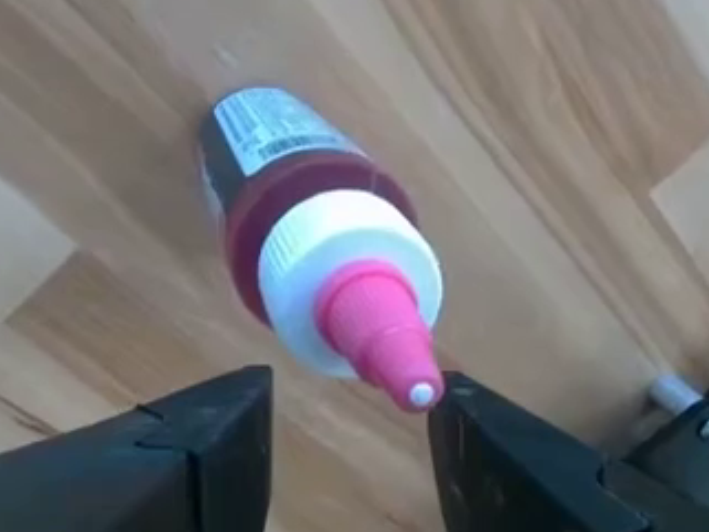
Range to the pink pointed cap at x=378, y=323? Answer in inches. No need to be exact.

4

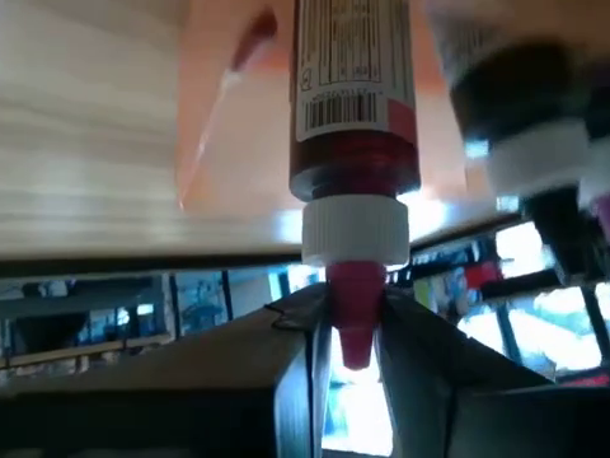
Range to the red bottle at x=352, y=115? Answer in inches. No need to be exact.

4

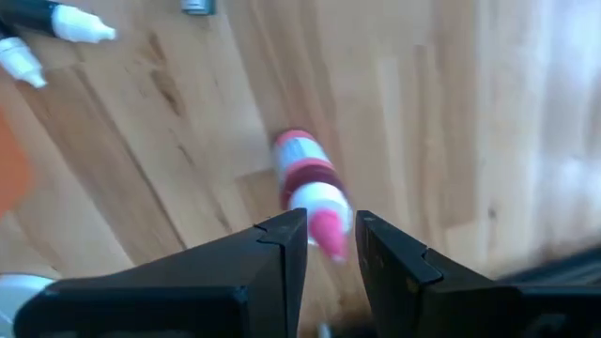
Range to the spot at x=381, y=162? Answer in inches. No need to be exact.

9

